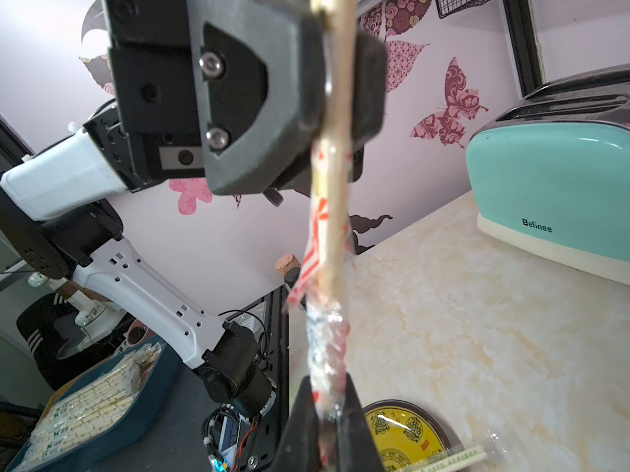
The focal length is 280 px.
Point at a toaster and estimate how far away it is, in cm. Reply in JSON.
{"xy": [606, 169], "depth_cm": 29.2}
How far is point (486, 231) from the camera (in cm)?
51.5
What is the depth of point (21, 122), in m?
0.559
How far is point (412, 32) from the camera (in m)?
0.595
